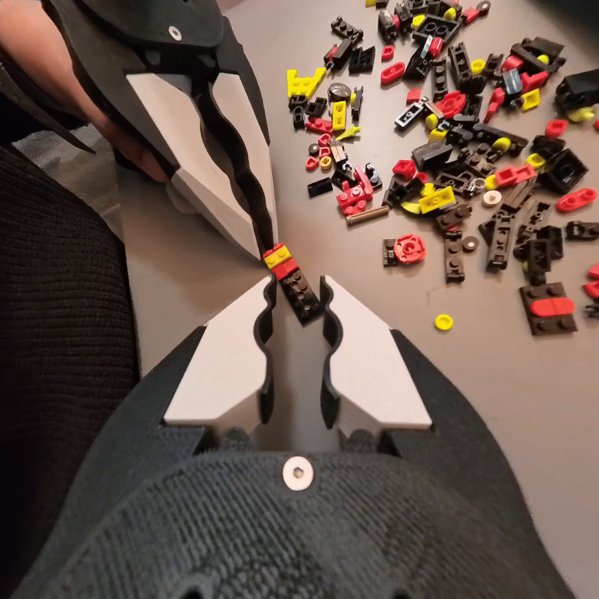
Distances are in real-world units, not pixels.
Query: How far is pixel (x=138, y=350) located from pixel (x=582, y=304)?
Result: ~26.4 cm
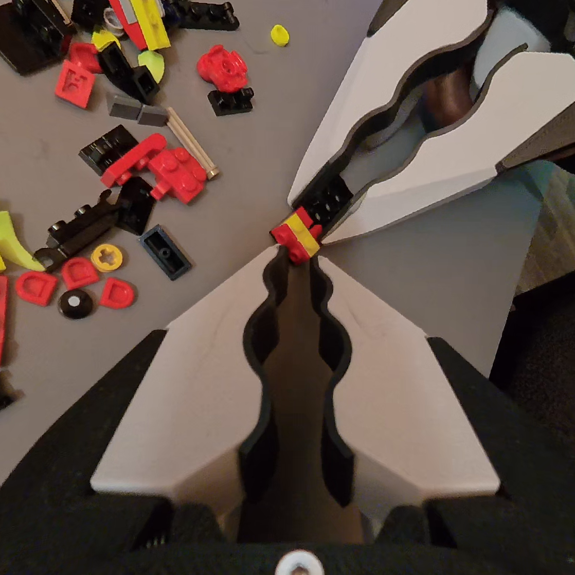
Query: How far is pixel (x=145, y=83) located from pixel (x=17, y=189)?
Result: ~5.1 cm
